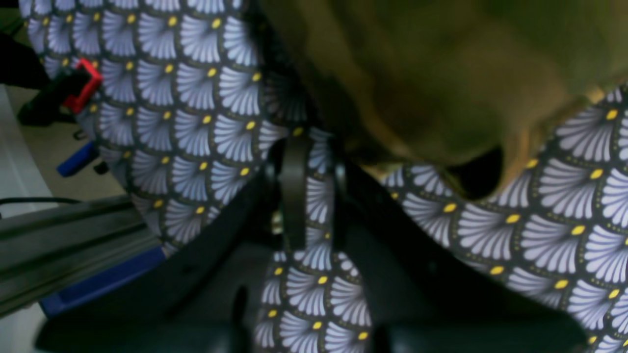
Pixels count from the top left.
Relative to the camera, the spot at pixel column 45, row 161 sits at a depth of 43.7 inches.
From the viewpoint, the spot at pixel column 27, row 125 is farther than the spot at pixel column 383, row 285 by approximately 3.6 inches.
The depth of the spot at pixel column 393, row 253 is 2.5 inches.
